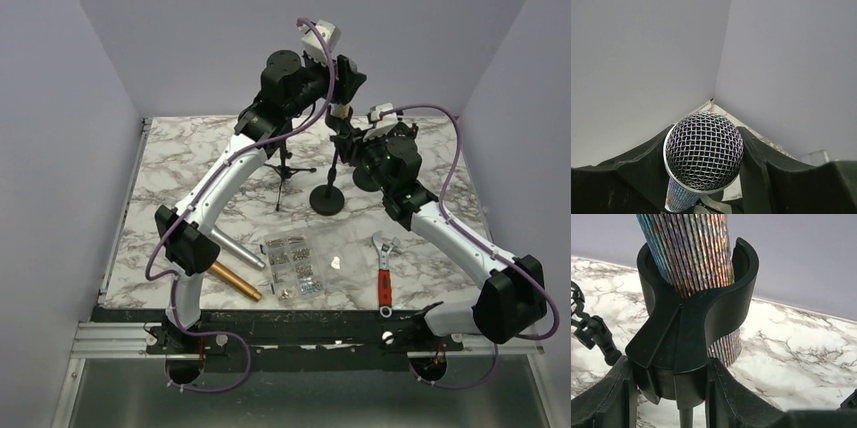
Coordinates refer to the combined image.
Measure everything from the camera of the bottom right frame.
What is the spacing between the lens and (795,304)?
582mm

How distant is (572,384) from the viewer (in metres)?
0.46

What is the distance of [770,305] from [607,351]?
1.187 feet

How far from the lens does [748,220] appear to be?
0.48 metres

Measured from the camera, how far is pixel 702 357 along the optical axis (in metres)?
0.11

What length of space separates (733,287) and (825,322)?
46.0 cm

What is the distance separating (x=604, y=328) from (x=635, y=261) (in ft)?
1.27

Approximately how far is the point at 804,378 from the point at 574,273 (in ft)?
1.88

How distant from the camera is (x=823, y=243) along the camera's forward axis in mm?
472

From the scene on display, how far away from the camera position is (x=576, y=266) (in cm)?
67.7

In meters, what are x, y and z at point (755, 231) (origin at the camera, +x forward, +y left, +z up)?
(0.496, -0.072, 0.158)

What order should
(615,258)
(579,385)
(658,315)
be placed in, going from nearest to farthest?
(658,315) → (579,385) → (615,258)

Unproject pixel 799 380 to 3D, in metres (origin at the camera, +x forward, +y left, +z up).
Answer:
(0.469, -0.141, -0.098)

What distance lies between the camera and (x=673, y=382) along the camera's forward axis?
0.372 ft

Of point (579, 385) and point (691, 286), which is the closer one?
point (691, 286)

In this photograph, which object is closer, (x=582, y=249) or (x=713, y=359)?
(x=713, y=359)

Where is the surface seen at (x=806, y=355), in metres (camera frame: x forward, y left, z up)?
(0.501, -0.162, -0.061)

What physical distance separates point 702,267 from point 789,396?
1.230 feet

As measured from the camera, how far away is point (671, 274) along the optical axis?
0.434 feet

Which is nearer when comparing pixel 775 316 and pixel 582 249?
pixel 775 316

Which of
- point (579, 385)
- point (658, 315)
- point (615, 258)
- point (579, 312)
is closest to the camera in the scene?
point (658, 315)

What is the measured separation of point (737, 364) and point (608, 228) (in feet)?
1.38

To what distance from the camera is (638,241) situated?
605 millimetres
